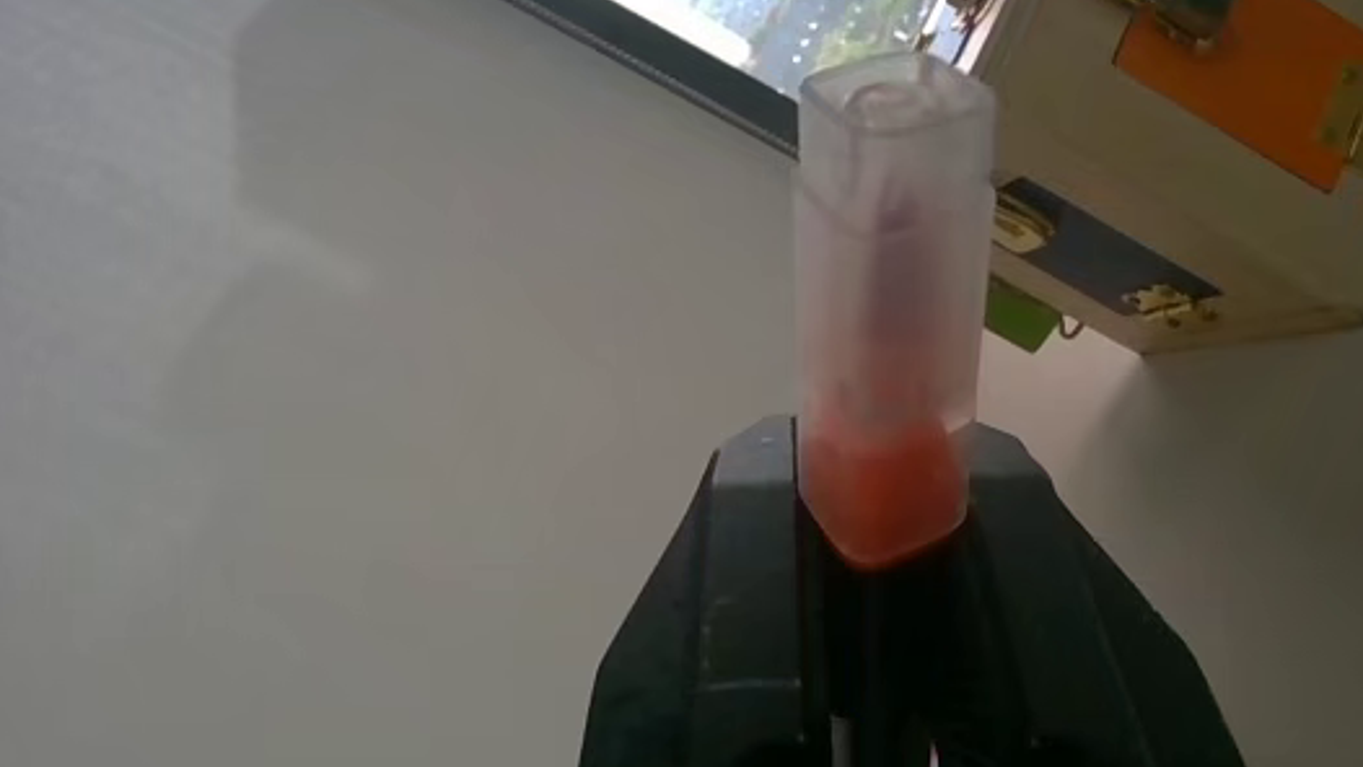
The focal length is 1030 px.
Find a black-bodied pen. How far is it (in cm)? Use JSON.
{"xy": [895, 307], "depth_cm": 6.4}
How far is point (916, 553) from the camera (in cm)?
7.1
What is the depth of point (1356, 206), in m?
0.27
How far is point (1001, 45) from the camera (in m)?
0.26
